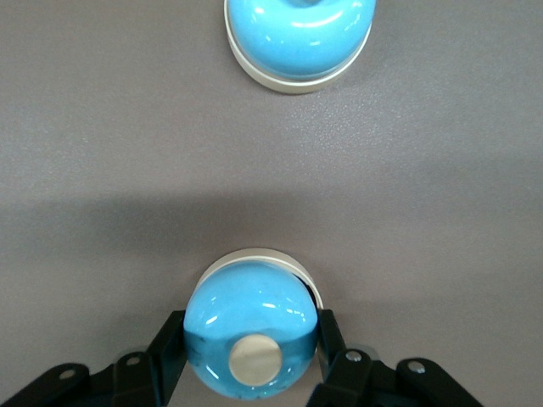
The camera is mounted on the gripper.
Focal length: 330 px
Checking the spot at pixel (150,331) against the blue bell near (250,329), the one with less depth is the blue bell near (250,329).
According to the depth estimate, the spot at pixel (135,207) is 159 millimeters from the camera.
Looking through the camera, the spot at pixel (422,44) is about 150 millimeters away.
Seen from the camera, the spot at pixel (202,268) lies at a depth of 162 millimeters.
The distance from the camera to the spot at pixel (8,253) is 161 millimeters.
